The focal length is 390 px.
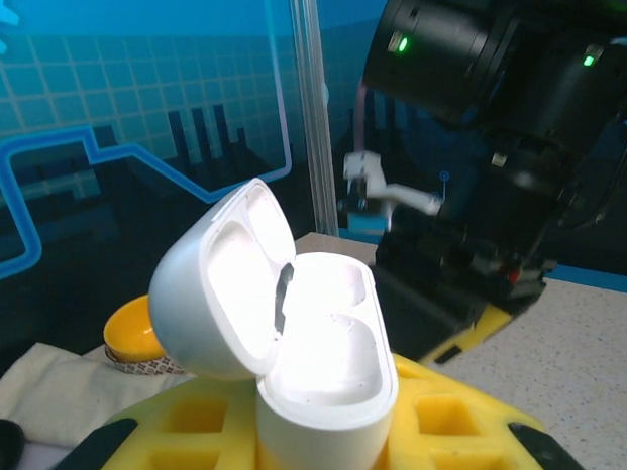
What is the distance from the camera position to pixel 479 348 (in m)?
0.459

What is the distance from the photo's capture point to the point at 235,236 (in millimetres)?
66

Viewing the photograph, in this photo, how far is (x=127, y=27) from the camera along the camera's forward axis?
0.532 m

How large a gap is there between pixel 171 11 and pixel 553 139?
581 millimetres

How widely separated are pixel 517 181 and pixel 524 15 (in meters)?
0.079

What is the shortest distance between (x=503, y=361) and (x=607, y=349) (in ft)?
0.382

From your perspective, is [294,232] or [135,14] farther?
[294,232]

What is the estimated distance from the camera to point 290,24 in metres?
0.753

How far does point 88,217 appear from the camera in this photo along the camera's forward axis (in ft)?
1.735

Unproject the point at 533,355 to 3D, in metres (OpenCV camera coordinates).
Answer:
(0.247, 0.136, 0.436)

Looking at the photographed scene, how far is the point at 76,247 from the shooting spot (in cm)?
52.2

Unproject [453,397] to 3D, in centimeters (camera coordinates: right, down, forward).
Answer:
(2.4, 2.8, 6.7)

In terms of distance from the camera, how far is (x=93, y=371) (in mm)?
437

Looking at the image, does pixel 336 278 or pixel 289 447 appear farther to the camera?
pixel 336 278

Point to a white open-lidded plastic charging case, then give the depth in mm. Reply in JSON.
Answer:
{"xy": [315, 368], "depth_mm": 60}

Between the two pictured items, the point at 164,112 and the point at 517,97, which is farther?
the point at 164,112

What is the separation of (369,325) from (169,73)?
621mm

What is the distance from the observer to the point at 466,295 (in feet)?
0.631
